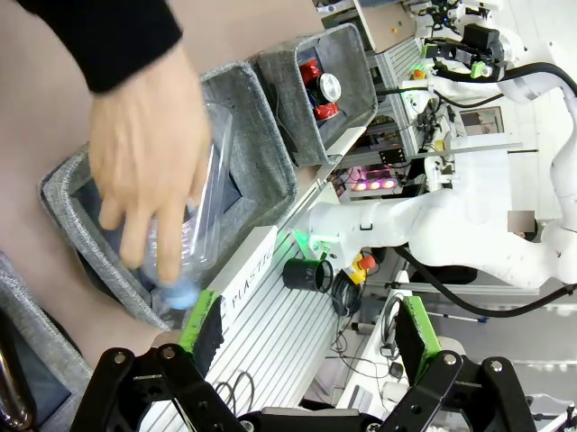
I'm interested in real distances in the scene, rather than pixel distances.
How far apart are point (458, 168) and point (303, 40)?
5.150ft

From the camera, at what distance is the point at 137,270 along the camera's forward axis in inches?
14.50

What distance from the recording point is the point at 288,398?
817 millimetres

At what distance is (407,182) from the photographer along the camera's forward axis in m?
2.318

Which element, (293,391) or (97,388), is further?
(293,391)

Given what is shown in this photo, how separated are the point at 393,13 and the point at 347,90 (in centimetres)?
152.6

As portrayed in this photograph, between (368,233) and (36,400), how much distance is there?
0.754 metres

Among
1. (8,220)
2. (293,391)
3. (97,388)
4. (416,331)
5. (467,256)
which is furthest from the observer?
(293,391)

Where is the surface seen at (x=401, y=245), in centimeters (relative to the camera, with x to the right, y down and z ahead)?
(28.8, 6.2, 79.8)

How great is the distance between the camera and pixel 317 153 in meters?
0.548

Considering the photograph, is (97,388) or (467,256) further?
(467,256)

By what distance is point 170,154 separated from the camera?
0.213 meters

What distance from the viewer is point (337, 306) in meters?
0.994

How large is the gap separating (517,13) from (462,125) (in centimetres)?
117.0

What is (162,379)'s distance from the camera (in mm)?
90

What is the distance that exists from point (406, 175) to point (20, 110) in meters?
2.381

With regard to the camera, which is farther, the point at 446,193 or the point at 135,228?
the point at 446,193

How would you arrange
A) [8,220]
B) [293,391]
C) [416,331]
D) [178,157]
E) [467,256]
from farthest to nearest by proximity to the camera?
1. [293,391]
2. [467,256]
3. [8,220]
4. [178,157]
5. [416,331]

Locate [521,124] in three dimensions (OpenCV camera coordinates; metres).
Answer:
(2.185, -0.903, 2.423)

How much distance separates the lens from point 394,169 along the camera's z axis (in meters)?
2.286

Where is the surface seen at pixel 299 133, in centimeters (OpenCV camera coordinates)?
(1.9, -14.7, 53.9)

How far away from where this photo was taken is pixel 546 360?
5.953 ft

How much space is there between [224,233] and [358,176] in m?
2.092
